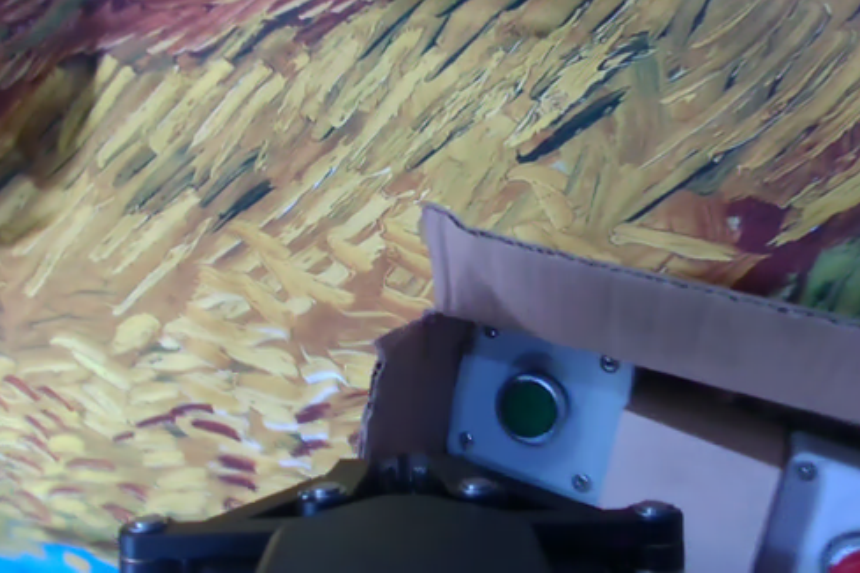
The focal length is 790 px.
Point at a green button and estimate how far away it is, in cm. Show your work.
Location: (528, 403)
Edges: (531, 373), (531, 442)
Size in the image = 442 - 373 = 69 px
Real size ≈ 3.0 cm
Distance from the camera = focal length * real size / size in the image = 790 * 3.0 / 69 = 34.3 cm
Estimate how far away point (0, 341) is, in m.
0.55
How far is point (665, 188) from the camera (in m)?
0.40
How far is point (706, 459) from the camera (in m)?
0.30
